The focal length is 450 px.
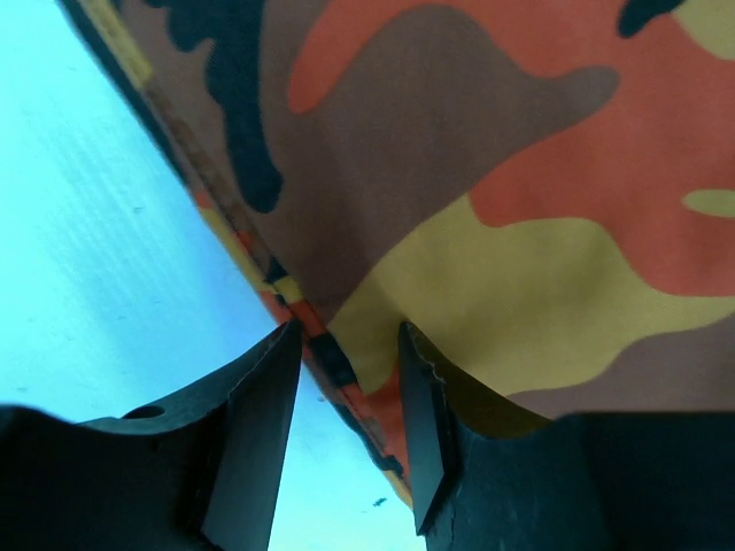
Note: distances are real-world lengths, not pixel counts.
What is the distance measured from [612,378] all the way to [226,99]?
0.479ft

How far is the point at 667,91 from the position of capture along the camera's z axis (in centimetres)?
10.9

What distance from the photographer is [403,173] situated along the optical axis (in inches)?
4.86

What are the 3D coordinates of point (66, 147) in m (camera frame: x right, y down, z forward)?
(-0.086, -0.038, 0.126)

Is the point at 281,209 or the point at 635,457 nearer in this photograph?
the point at 635,457

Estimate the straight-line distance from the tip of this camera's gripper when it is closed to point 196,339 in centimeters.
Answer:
5.4

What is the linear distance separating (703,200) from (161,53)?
14.7 cm

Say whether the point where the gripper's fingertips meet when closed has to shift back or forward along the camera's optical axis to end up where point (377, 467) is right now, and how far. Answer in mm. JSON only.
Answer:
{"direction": "forward", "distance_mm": 32}

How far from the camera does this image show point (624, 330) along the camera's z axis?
14.0cm

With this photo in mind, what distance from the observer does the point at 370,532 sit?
0.20 meters

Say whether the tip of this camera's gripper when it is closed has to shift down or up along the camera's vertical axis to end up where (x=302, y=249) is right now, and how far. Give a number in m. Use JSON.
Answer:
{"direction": "up", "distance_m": 0.026}

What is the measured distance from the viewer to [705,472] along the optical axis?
0.03m

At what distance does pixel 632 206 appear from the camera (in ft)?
0.40

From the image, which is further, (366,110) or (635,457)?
(366,110)

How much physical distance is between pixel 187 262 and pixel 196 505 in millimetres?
92

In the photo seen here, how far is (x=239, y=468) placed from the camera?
0.08 metres

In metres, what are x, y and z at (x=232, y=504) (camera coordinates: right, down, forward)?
(-0.023, 0.038, 0.076)

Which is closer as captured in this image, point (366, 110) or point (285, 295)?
point (366, 110)

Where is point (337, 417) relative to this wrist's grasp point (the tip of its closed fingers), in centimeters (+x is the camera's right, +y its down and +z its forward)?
(-0.5, 3.4, 2.0)

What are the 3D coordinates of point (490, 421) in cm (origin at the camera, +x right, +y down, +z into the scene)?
(1.9, 2.2, 7.0)

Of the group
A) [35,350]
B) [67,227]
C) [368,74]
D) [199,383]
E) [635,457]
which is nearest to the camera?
[635,457]

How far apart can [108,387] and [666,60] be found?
0.21 m

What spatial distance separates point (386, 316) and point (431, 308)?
0.048 feet

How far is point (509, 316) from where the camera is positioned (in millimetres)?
141

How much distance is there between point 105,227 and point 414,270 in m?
0.10

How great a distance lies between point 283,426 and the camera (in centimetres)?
11.7

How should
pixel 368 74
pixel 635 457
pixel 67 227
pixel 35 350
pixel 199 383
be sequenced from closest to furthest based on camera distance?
pixel 635 457 < pixel 199 383 < pixel 368 74 < pixel 67 227 < pixel 35 350
